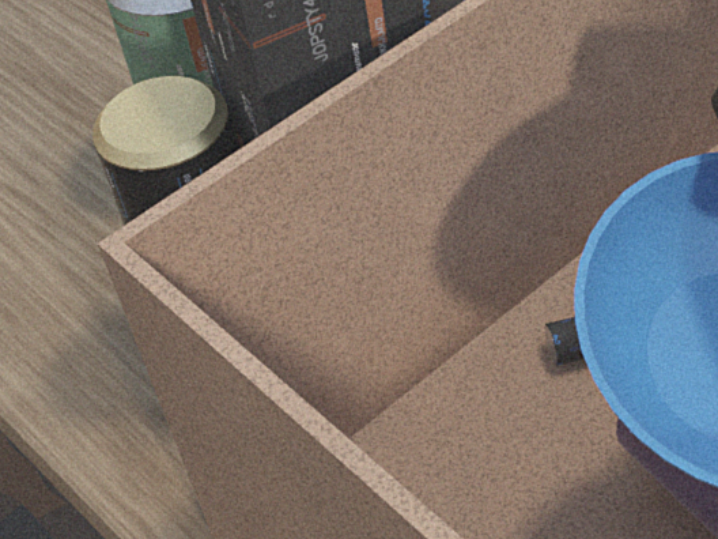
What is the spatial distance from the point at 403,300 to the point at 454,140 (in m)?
0.070

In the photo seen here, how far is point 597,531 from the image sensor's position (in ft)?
1.674

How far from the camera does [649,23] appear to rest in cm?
54.9

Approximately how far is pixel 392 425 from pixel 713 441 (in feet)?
0.534

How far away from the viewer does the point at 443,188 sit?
20.09 inches

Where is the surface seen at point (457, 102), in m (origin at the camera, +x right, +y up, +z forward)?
(0.036, 0.061, 0.489)

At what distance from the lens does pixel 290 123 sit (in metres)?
0.439

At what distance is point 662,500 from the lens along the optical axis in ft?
1.692

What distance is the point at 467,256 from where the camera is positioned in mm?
545

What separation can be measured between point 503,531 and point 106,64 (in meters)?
0.384

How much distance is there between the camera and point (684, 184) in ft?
1.456

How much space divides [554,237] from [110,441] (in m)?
0.212

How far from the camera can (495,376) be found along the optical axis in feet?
1.861

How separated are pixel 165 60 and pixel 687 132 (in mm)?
243

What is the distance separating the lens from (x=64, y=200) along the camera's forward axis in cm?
68.5

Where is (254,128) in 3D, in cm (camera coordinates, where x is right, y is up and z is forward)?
(-3.9, 5.3, 50.4)

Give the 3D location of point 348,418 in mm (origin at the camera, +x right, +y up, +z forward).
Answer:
(-4, -61, 547)

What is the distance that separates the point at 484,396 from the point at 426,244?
7.9 cm
